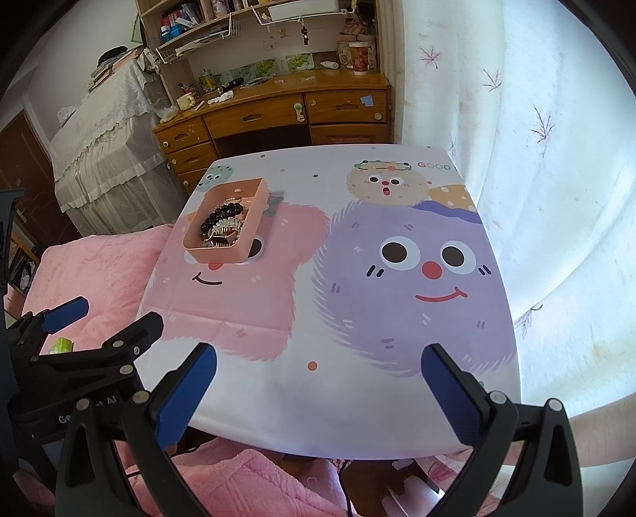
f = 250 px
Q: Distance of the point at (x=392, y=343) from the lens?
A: 12.0 inches
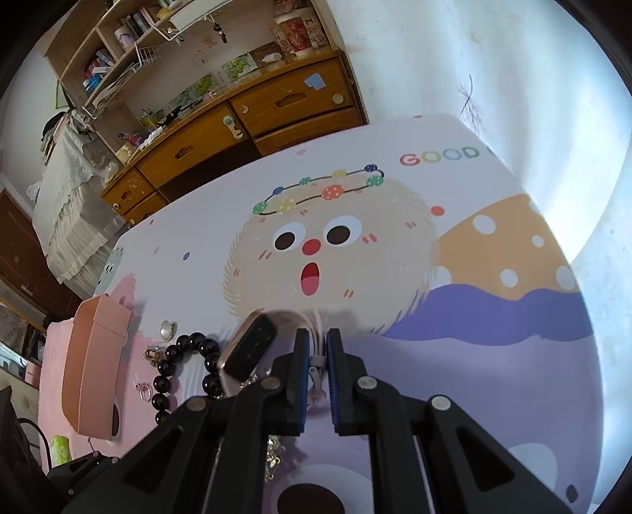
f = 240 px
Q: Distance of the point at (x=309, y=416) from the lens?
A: 4.7 inches
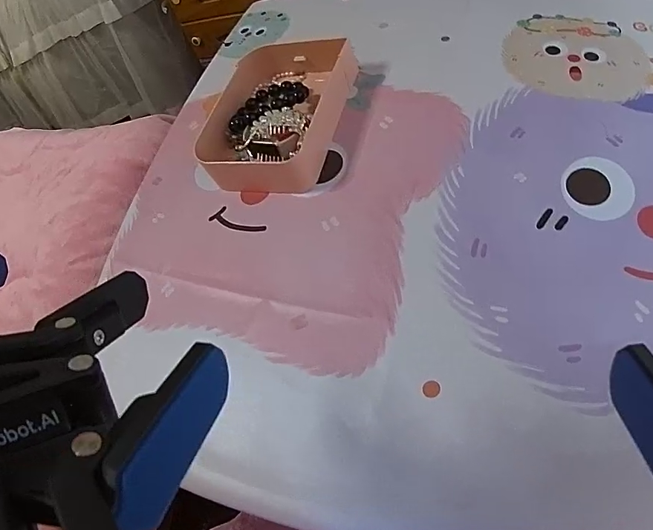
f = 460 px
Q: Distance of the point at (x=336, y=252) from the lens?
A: 15.2 inches
